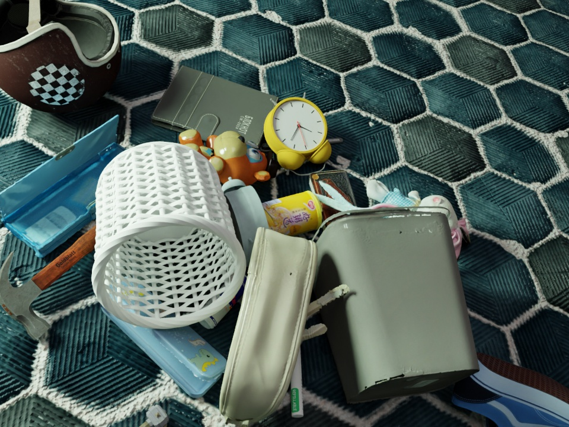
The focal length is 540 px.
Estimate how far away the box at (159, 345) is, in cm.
75.8
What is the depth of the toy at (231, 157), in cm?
92.9
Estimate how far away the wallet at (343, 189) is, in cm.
96.1
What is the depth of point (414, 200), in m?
0.873
